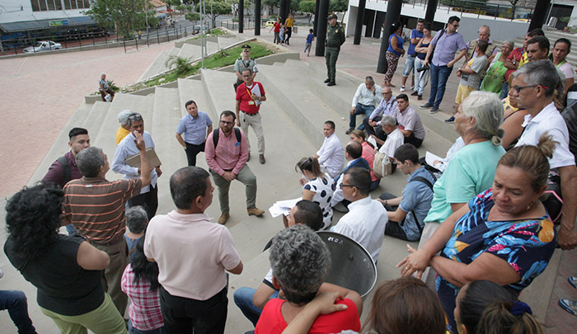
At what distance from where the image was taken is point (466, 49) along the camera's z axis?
6.56 m

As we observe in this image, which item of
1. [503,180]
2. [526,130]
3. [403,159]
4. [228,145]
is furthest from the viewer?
[228,145]

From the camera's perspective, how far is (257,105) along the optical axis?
6.83m

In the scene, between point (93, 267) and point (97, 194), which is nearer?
point (93, 267)

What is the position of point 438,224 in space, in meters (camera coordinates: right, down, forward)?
(1.11, 0.43, 2.40)

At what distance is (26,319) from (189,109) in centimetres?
395

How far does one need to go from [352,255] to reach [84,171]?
8.06 ft

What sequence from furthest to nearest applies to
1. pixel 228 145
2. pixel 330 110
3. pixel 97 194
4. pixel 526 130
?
1. pixel 330 110
2. pixel 228 145
3. pixel 97 194
4. pixel 526 130

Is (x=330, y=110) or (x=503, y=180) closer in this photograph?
(x=503, y=180)

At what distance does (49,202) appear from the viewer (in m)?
2.16

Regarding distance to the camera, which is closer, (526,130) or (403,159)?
(526,130)

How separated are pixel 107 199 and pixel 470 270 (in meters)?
2.92

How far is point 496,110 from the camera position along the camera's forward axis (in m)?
2.02

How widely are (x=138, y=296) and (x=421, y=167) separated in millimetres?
3050

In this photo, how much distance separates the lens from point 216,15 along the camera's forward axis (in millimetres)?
39625

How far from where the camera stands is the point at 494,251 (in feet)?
5.28

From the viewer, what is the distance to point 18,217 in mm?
2070

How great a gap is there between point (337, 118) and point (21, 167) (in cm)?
921

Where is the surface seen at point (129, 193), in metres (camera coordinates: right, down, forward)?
(-1.56, 0.26, 3.19)

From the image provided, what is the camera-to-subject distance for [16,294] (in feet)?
9.29

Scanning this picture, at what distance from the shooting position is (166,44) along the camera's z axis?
94.8 feet

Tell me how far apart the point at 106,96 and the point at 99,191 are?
492 inches

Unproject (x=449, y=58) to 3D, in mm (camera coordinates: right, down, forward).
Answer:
(3130, -2114, 6320)
